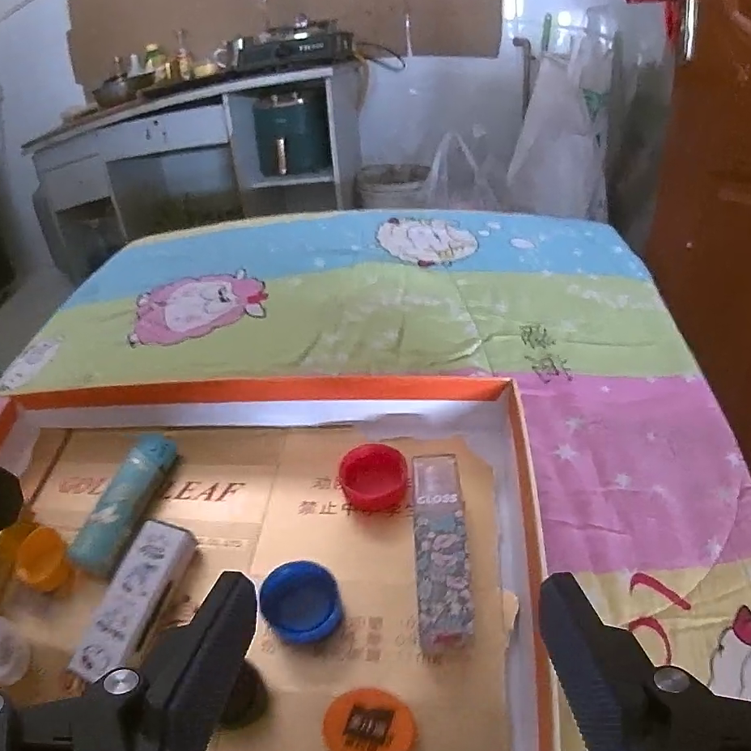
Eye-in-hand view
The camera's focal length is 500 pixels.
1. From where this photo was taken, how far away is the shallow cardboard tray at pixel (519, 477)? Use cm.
19.8 cm
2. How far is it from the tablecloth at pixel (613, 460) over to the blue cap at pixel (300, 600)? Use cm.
16.2 cm
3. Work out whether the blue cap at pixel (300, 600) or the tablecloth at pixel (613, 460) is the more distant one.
the tablecloth
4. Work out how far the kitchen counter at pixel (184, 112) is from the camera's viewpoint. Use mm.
1164 mm
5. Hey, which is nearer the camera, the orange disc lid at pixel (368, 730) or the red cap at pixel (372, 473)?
the orange disc lid
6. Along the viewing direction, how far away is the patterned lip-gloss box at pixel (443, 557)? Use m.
0.175 m
